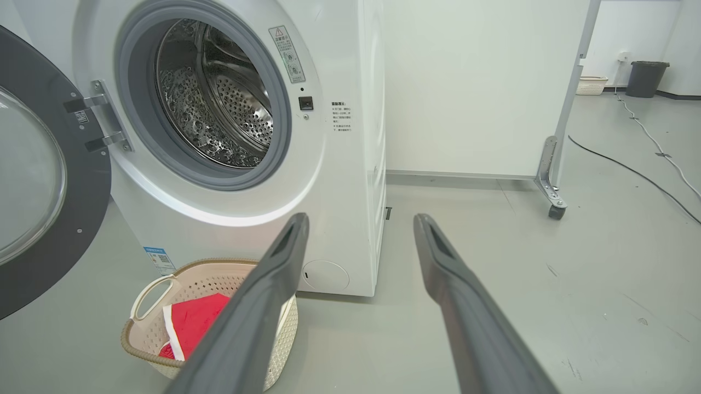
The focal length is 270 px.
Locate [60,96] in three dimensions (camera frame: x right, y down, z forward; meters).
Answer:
(-0.471, -0.194, 0.414)

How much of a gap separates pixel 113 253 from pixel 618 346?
4.596 feet

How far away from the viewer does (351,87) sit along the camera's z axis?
386 millimetres

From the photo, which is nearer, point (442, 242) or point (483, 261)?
point (442, 242)

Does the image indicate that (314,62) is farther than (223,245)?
No

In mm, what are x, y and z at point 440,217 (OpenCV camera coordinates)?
(319, 8, 935)

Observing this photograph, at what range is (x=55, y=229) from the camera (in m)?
0.41

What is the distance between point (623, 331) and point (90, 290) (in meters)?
1.34

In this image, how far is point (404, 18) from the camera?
780mm

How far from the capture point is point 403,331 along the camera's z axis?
58.5cm

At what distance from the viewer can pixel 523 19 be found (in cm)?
72.7

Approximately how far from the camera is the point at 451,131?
942 millimetres

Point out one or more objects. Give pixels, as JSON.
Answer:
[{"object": "bin", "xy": [649, 77]}]

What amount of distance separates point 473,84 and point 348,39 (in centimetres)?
65.8

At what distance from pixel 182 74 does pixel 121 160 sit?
1.041ft

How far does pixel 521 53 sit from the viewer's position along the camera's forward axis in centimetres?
77.3

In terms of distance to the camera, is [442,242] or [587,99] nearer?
[442,242]

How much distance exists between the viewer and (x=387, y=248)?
822 mm
